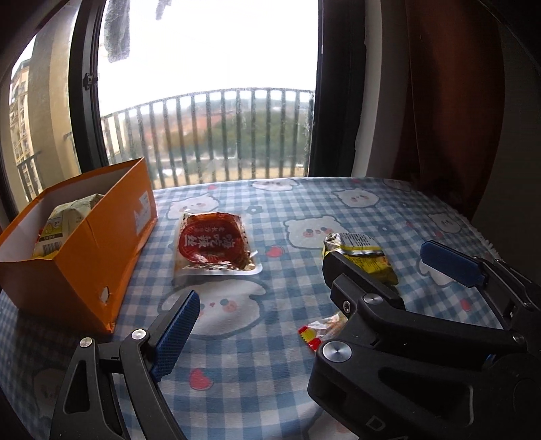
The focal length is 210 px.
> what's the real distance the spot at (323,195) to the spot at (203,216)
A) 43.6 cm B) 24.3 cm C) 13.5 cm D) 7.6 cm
B) 24.3 cm
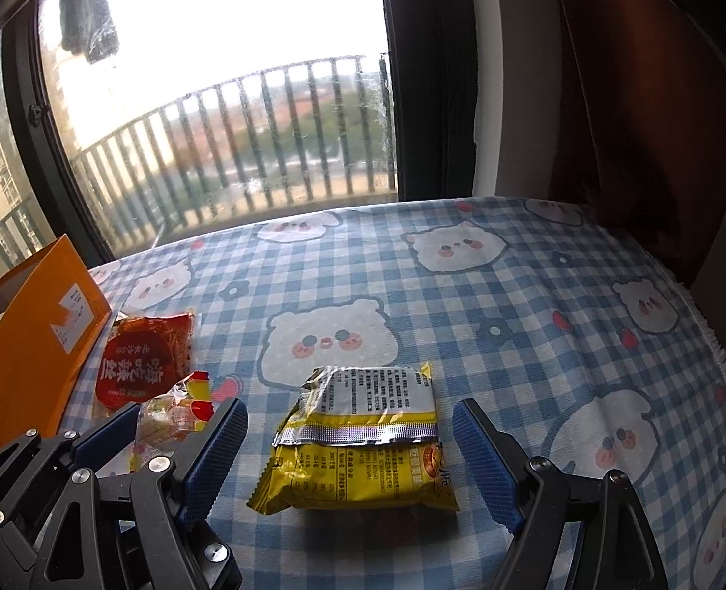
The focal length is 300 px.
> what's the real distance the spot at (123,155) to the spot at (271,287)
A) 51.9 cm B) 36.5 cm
A) 51.9 cm
